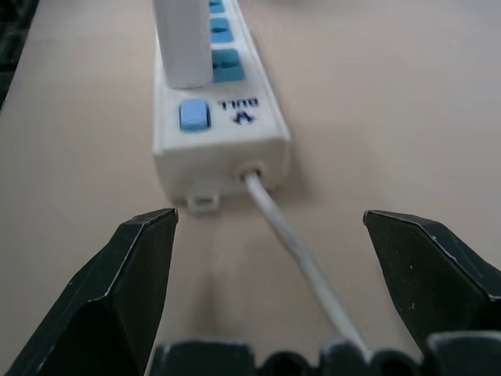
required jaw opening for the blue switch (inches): 0.5
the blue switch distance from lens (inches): 5.2
